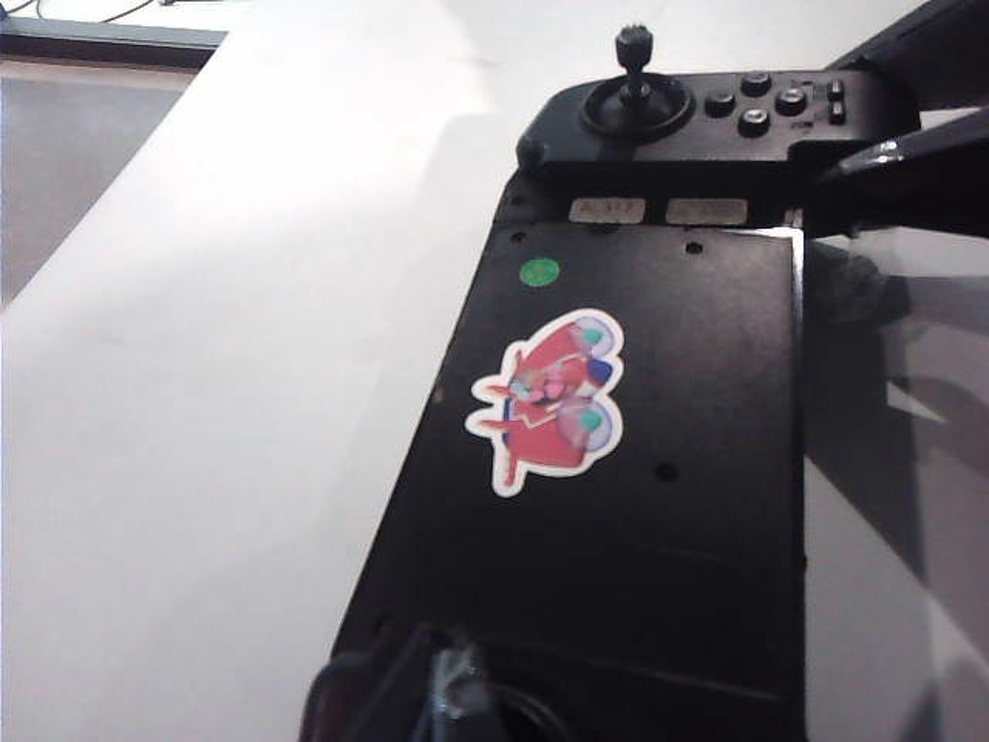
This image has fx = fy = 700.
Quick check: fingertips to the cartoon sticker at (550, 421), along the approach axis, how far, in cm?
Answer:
6.1cm
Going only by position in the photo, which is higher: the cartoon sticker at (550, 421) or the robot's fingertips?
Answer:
The cartoon sticker at (550, 421)
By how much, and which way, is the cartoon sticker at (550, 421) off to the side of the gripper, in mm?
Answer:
Right by 18mm
